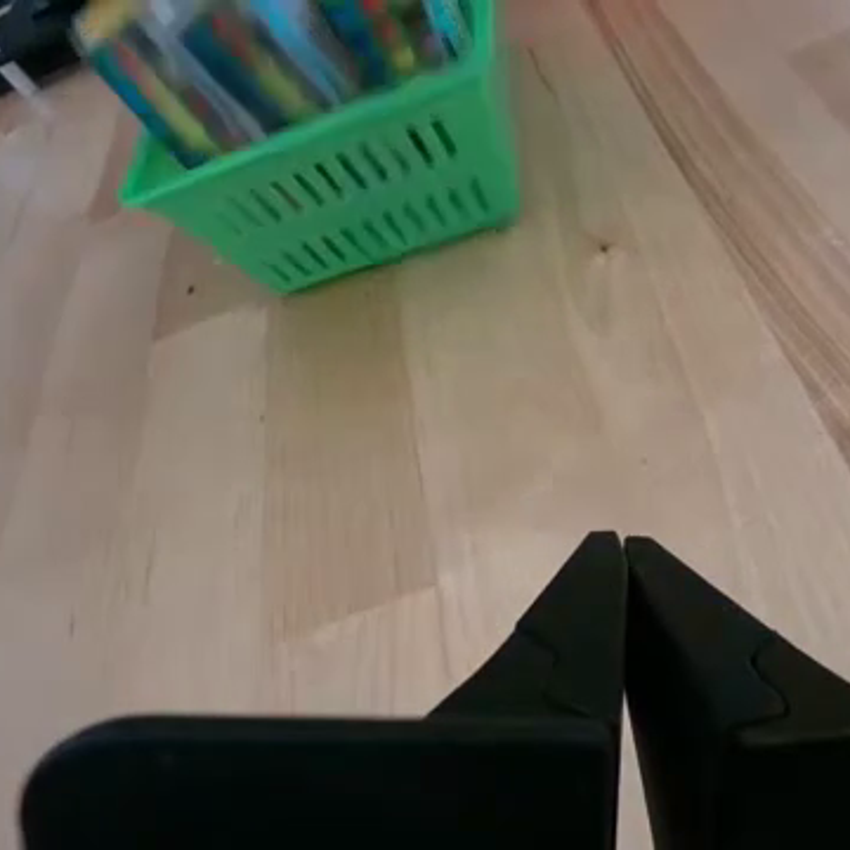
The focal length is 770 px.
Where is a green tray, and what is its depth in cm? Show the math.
Position in the image: (378, 180)
Edges: (193, 235), (506, 102)
Apparent size = √((506 - 193)² + (235 - 102)²) = 340 px
Actual size ≈ 9.9 cm
Distance = focal length · actual size / apparent size = 770 · 9.9 / 340 = 22.4 cm
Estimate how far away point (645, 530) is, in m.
0.166
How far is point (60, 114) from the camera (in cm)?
41.2
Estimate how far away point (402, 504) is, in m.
0.190
